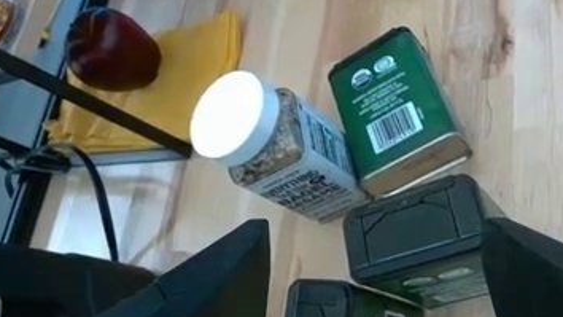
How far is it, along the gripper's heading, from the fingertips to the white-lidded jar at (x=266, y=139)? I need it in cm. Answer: 12.8 centimeters.
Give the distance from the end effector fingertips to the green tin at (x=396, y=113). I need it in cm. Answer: 17.7 centimeters.
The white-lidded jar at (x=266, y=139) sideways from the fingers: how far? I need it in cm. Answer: 3.4 centimeters to the left.
